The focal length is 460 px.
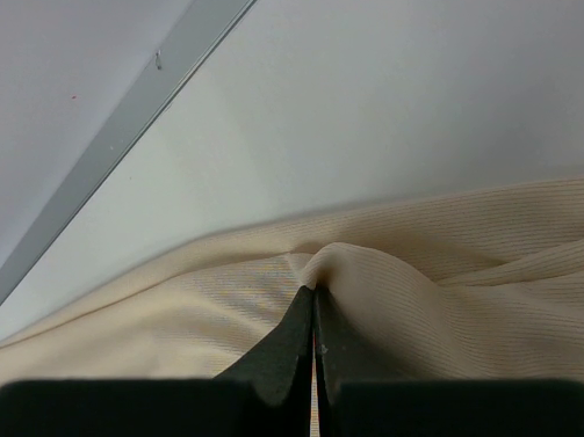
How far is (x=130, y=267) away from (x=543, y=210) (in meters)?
0.190

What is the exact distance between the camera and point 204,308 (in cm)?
19.0

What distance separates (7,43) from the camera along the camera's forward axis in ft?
0.573

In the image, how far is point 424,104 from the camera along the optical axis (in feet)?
0.408

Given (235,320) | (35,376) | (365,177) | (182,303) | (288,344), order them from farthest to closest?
(35,376) → (182,303) → (235,320) → (365,177) → (288,344)

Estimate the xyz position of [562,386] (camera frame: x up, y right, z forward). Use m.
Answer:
(-0.013, 0.020, 0.033)

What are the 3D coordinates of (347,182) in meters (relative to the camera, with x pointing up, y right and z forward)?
(0.011, 0.018, 0.144)

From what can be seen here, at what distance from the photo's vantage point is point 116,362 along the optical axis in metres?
0.246

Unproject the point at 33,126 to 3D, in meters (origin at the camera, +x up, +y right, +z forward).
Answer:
(0.045, -0.126, 0.229)

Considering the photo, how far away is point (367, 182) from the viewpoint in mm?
139

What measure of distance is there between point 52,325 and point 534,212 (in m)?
0.293

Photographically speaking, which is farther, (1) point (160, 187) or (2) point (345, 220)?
(1) point (160, 187)

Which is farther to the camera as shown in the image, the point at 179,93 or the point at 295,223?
the point at 179,93

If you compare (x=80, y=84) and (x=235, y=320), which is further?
(x=80, y=84)

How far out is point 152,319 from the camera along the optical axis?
0.715ft

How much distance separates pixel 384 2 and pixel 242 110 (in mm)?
63

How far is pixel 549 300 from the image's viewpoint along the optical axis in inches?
4.05

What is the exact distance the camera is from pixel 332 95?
0.142 m

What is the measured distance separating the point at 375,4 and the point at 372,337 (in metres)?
0.094

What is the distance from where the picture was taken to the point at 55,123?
0.233 metres

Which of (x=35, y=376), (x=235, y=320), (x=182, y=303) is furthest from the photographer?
(x=35, y=376)

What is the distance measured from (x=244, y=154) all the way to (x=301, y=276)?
0.051 metres
